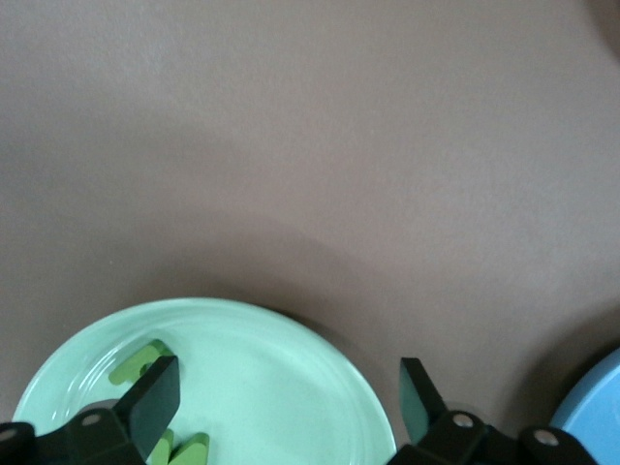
[request] What is the distance between the camera and the spot at pixel <601, 345>?
(A) 29.0 in
(B) 15.4 in
(C) 54.4 in
(D) 8.2 in
[reply] (D) 8.2 in
[request] What's the camera depth reading for the spot at pixel <387, 191>?
(A) 4.8 in
(B) 3.1 in
(C) 12.1 in
(D) 7.6 in
[reply] (D) 7.6 in
[request] More than 15 in between the camera and the spot at pixel <528, 299>?
(A) No
(B) Yes
[reply] (A) No
[request] How far does the spot at pixel <387, 191> sit from the spot at pixel <528, 299>?
(A) 0.4 in
(B) 1.8 in
(C) 3.9 in
(D) 0.8 in
[reply] (C) 3.9 in
[request] For this image, determine the depth of the spot at pixel <162, 173>.
(A) 2.4 in
(B) 1.3 in
(C) 4.2 in
(D) 7.5 in
[reply] (D) 7.5 in
